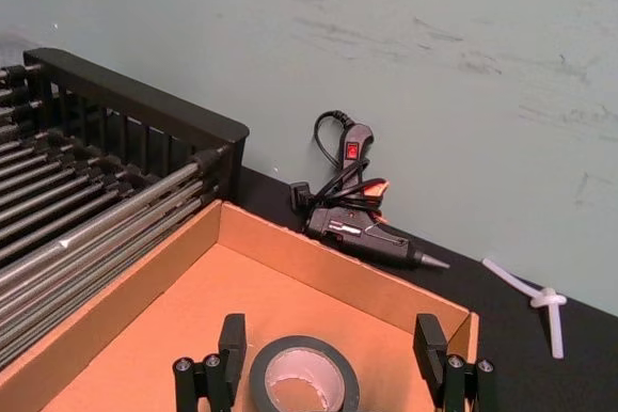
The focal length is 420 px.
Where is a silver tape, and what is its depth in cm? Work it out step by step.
Pixel: (303, 374)
Endpoints: (250, 382), (352, 369)
Span in the image = √((352 - 250)² + (382 - 369)²) = 103 px
True span ≈ 5.5 cm
Distance from the camera = focal length × true span / span in the image = 420 × 5.5 / 103 = 22.4 cm
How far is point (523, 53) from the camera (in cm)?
30.1
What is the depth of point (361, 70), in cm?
35.2
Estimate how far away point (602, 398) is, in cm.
28.8
